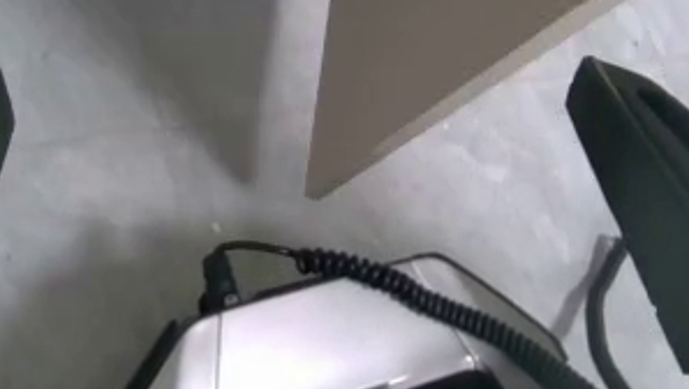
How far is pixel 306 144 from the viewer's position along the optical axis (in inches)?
35.56

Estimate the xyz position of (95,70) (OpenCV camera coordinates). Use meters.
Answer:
(-0.285, -0.140, 0.826)

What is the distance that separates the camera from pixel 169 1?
882 mm

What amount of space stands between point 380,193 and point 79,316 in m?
0.379

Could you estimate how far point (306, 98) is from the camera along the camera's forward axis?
3.014 ft

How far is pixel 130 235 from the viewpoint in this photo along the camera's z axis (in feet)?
2.626

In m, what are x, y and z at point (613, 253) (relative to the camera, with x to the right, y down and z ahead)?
(0.338, 0.073, 1.030)

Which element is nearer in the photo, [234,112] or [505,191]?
[234,112]

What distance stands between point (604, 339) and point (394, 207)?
1.025ft

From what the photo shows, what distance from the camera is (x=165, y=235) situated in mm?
815

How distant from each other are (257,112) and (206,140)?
0.243 feet

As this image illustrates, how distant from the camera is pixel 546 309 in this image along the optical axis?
98.8cm

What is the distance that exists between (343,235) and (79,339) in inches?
12.56

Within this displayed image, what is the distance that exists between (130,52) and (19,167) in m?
0.187

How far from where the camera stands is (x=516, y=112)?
105.0 centimetres

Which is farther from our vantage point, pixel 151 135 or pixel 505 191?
pixel 505 191

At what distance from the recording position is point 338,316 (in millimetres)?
613

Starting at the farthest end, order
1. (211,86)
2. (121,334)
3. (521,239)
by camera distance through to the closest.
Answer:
(521,239)
(211,86)
(121,334)

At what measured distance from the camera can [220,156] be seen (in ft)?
2.823

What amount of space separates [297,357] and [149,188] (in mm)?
318

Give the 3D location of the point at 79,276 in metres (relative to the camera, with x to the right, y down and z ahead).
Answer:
(-0.278, 0.087, 0.770)

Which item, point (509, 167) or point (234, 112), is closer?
point (234, 112)

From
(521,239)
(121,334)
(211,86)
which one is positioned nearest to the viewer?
(121,334)
